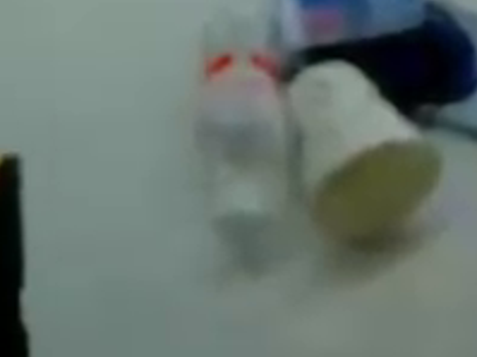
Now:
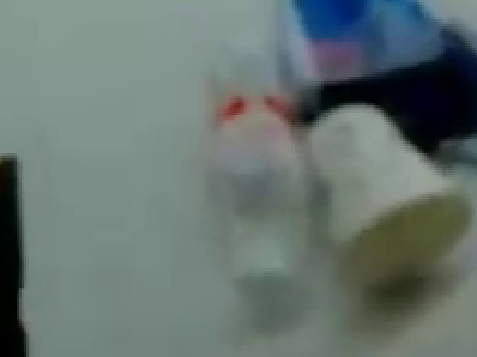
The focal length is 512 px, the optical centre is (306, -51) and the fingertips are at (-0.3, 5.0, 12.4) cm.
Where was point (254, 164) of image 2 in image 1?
[239, 116]
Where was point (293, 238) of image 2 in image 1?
[274, 185]
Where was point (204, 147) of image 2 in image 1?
[194, 106]
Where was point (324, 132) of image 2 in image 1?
[304, 87]
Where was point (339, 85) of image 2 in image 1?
[324, 47]
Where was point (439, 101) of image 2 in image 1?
[419, 67]
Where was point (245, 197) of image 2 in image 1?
[231, 147]
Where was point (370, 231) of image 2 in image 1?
[339, 173]
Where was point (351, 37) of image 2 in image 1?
[335, 1]
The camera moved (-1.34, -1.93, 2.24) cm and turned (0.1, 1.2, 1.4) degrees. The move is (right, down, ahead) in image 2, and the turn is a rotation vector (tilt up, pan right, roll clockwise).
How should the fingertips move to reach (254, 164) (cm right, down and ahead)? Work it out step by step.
Same point in image 1: (239, 116)
Lens distortion: too large to triangulate
Estimated depth ≈ 24.3 cm
Right of the camera ≈ -2.6 cm
Down from the camera ≈ 10.9 cm
From the fingertips = (right, down, depth) − fingertips = (-2.6, 10.9, 24.3) − (-0.3, 5.0, 12.4) = (-2.3, 5.9, 11.9) cm
Between the fingers? no
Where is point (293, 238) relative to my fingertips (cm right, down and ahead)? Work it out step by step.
Same point in image 1: (274, 185)
Lens distortion: too large to triangulate
Estimated depth ≈ 22.9 cm
Right of the camera ≈ -0.6 cm
Down from the camera ≈ 14.6 cm
From the fingertips = (right, down, depth) − fingertips = (-0.6, 14.6, 22.9) − (-0.3, 5.0, 12.4) = (-0.3, 9.6, 10.5) cm
Between the fingers? no
